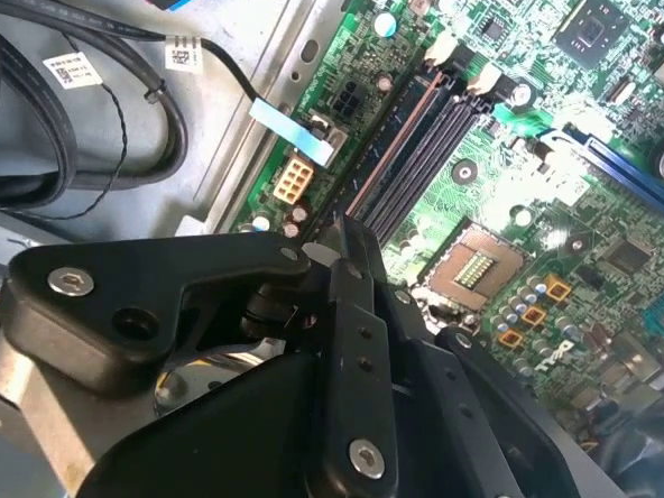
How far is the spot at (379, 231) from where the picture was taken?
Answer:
20.8cm.
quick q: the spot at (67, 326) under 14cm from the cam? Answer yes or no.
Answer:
Yes.
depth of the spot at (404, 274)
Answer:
22.8cm.
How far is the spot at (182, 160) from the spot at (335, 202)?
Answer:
7.4cm.
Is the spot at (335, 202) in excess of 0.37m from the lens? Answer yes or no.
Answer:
No.
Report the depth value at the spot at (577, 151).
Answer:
18.6cm.
